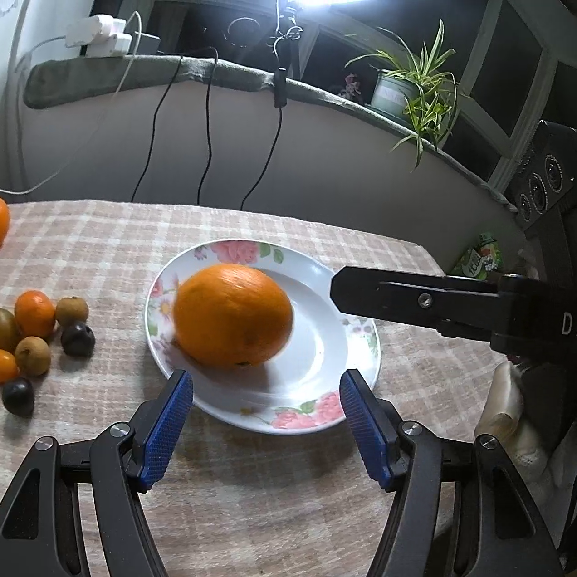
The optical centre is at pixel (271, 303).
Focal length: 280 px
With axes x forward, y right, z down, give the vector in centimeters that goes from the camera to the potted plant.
(38.5, 28.2, -41.9)
